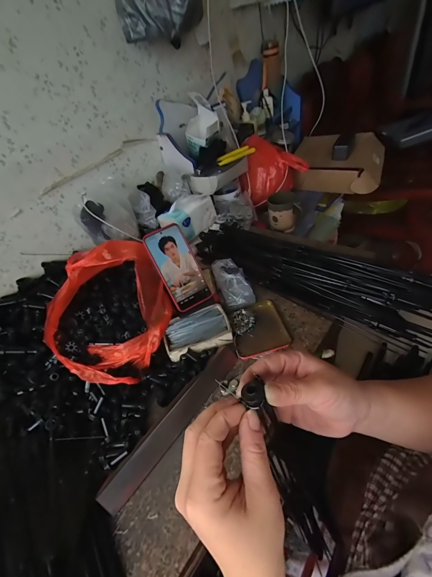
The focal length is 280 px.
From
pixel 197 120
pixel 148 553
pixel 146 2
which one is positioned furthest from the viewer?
pixel 197 120

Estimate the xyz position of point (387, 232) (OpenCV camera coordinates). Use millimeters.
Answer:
(991, -323, 1624)

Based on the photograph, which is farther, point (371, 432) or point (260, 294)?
point (260, 294)

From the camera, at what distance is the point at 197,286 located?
561mm

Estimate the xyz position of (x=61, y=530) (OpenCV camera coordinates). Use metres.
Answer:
(-0.195, 0.305, 0.355)

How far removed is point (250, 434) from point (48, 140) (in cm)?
76.8

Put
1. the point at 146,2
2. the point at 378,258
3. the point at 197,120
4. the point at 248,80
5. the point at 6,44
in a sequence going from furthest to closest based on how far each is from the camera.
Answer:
1. the point at 378,258
2. the point at 248,80
3. the point at 197,120
4. the point at 146,2
5. the point at 6,44

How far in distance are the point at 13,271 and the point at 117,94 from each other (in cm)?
53.3

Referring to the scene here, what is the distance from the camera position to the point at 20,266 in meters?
0.69

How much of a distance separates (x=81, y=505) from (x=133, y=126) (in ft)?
2.91

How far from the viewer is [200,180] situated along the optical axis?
835 mm

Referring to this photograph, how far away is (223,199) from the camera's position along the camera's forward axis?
2.953 feet

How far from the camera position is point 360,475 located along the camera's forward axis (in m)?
0.47

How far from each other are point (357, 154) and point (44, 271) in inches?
42.58

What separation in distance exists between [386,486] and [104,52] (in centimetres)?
108.4

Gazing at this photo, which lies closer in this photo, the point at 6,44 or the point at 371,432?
the point at 371,432

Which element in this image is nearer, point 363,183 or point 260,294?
point 260,294

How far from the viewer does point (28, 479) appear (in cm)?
39.7

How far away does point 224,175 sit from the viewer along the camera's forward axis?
858 mm

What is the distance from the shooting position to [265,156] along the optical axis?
0.91 metres

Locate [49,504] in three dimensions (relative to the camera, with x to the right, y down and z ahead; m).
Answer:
(-0.222, 0.287, 0.375)

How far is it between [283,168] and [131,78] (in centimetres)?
51.0

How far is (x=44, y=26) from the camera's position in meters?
0.59
